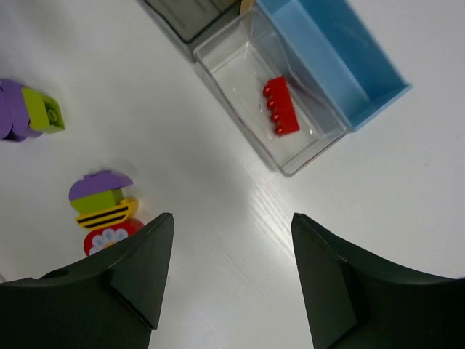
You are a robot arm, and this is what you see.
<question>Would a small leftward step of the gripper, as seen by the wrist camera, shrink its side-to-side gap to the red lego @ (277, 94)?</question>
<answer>No</answer>
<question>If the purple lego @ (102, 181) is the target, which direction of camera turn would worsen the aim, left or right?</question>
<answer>Right</answer>
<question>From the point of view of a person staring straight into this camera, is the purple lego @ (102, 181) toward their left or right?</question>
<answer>Right</answer>
